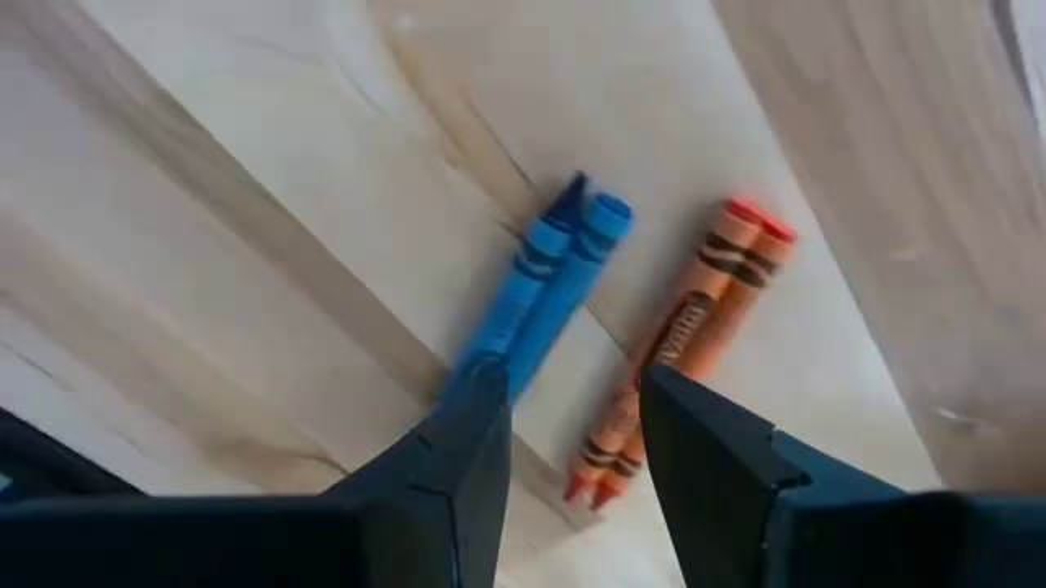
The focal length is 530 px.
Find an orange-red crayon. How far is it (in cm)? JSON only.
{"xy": [768, 253], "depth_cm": 11.0}
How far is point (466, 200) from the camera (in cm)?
10.9
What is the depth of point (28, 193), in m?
0.104
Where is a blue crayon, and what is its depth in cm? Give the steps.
Location: (546, 242)
Edge pixels: (484, 356), (582, 177)
Size in pixels = √((582 − 484)² + (356 − 177)²) = 204 px
True size ≈ 4.4 cm
Distance = focal length × true size / size in pixels = 530 × 4.4 / 204 = 11.4 cm
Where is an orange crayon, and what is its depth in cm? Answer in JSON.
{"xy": [736, 229], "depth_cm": 10.7}
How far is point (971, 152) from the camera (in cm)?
10.8
